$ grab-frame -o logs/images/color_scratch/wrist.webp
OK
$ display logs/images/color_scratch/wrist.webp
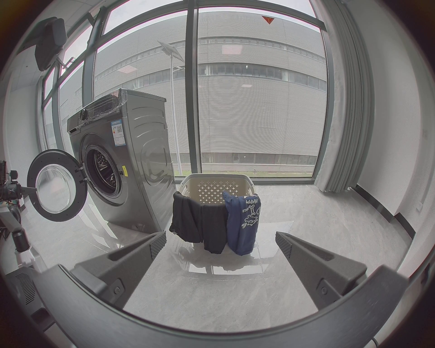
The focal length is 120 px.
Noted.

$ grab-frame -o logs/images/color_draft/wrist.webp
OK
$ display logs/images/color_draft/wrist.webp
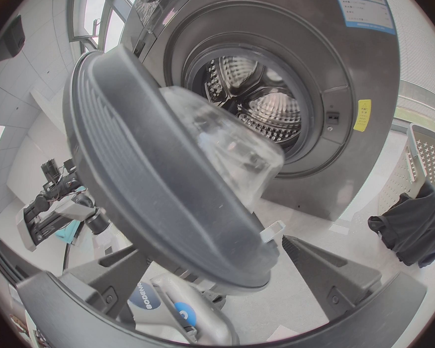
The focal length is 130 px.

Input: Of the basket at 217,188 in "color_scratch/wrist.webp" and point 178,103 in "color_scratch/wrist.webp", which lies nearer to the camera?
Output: the basket at 217,188 in "color_scratch/wrist.webp"
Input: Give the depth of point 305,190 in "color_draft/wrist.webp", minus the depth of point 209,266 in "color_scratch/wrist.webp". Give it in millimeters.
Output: -173 millimeters
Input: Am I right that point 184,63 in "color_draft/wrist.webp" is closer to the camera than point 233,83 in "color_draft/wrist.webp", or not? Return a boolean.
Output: true
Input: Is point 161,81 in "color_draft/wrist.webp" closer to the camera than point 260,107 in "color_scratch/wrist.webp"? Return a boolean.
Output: true
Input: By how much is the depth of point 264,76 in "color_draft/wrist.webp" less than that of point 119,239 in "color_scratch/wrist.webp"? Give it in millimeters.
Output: 211 millimeters
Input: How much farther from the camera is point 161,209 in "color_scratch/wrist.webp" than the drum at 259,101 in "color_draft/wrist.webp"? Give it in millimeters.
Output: 184 millimeters
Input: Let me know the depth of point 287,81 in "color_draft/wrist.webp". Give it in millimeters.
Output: 152 millimeters
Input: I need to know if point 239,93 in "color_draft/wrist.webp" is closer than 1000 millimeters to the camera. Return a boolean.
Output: true
